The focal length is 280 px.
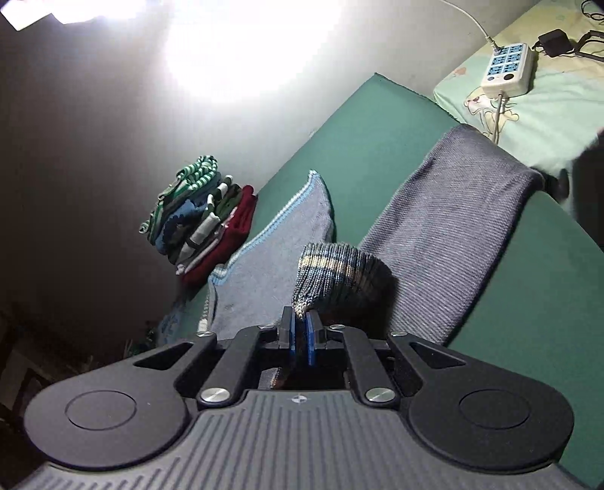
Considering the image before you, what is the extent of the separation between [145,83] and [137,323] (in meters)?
1.12

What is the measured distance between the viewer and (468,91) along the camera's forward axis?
1.495ft

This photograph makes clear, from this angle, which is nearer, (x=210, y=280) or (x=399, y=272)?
(x=399, y=272)

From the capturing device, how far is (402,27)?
20.01 inches

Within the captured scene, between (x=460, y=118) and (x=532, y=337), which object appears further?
(x=460, y=118)

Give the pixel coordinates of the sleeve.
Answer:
(453, 234)

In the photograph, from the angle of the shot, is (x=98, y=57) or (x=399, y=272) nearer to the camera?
(x=399, y=272)

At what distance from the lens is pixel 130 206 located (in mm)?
839

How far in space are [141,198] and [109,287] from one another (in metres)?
0.56

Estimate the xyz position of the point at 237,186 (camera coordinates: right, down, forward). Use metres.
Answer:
(-0.167, -0.155, 0.724)

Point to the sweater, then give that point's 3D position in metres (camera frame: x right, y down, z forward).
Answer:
[261,279], at (-0.059, 0.051, 0.416)

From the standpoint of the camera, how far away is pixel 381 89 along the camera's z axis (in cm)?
49.4

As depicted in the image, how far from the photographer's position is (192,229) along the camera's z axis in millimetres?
646

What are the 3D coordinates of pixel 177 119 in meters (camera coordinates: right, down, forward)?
(-0.341, -0.348, 0.672)

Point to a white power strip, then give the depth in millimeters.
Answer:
(508, 70), 331 millimeters

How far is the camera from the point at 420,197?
233 millimetres

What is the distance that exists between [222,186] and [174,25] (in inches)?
18.52

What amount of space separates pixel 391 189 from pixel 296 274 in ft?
0.48

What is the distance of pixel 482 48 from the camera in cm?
48.0

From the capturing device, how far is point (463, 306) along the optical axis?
14.7 cm
